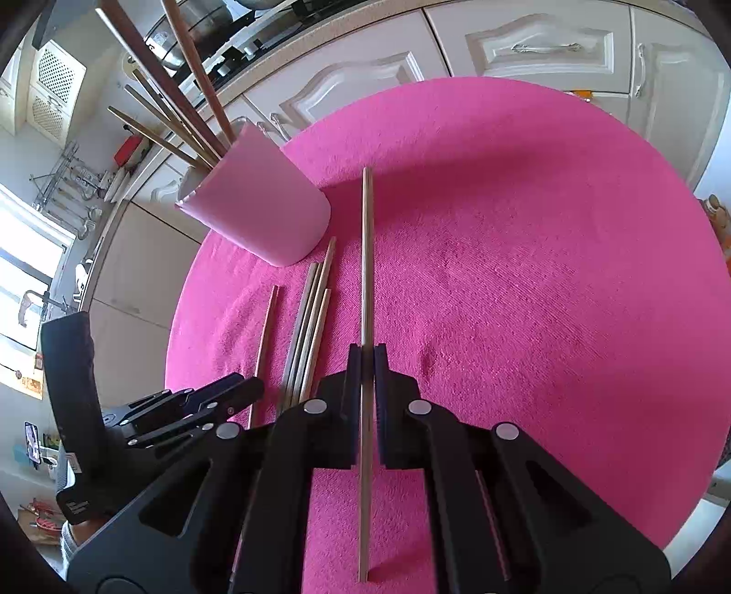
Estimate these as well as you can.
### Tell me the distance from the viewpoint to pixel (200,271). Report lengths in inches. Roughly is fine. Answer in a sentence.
That's 13in.

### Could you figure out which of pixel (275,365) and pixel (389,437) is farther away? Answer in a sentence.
The more distant is pixel (275,365).

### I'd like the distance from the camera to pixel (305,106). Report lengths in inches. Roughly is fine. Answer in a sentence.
The camera is 20in from pixel (305,106).

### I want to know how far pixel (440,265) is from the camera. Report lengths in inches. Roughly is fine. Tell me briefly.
7in, roughly.

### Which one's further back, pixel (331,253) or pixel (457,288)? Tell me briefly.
Farther: pixel (331,253)

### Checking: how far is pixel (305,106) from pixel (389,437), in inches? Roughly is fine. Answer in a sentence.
That's roughly 25in.

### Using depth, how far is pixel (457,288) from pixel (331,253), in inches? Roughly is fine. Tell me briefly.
About 4in apart.

